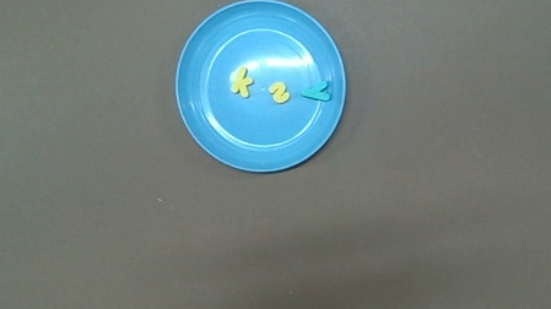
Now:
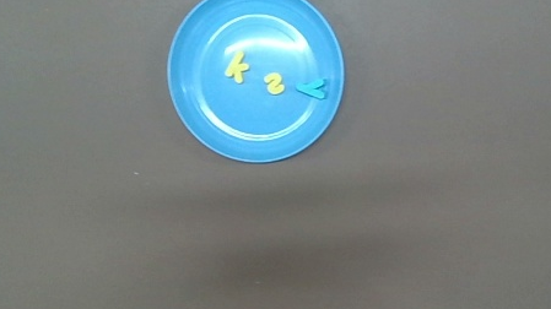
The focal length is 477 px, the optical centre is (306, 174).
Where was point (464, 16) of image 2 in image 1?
out of view
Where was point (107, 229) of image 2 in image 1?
[138, 257]
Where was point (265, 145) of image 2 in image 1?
[276, 153]
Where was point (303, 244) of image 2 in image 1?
[330, 247]
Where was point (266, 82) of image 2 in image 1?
[272, 92]
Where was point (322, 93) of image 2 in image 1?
[326, 95]
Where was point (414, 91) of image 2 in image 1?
[417, 79]
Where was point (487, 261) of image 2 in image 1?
[521, 241]
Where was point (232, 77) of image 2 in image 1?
[238, 93]
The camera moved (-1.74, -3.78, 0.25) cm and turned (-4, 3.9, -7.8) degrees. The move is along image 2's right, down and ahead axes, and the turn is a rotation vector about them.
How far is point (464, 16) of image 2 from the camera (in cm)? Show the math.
Same point in image 1: out of view, so can't triangulate
Depth ≈ 55.2 cm
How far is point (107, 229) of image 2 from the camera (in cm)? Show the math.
Same point in image 1: (138, 257)
Lens distortion: small
Corrected for the turn = (138, 257) rotated by (4, -3.9, 7.8) degrees = (94, 199)
Parallax in y = 199 − 229 = -30 px
Pixels from centre = 199 − 174 = 25 px
Depth = (focal length × move down − pixels from centre × move ahead) / parallax = (477 × (-3.78) − 25 × 0.25) / (-30) = (-1803.06 − 6.25) / (-30) = -1809.31 / (-30) = 60.3 cm
